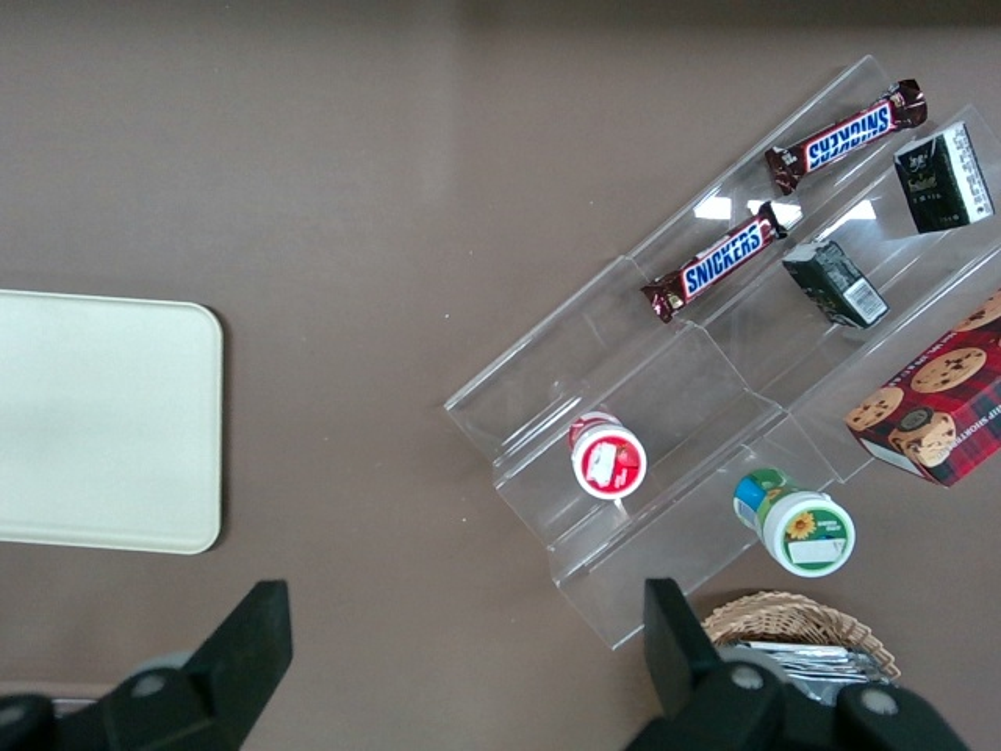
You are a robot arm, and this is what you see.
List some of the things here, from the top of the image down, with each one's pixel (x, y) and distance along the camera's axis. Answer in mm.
chocolate bar: [825, 271]; 483 mm
chocolate bar: [673, 291]; 521 mm
clear plastic display rack: [751, 374]; 598 mm
white green lidded jar: [609, 462]; 412 mm
white green lidded jar: [809, 534]; 373 mm
wicker basket: [765, 615]; 595 mm

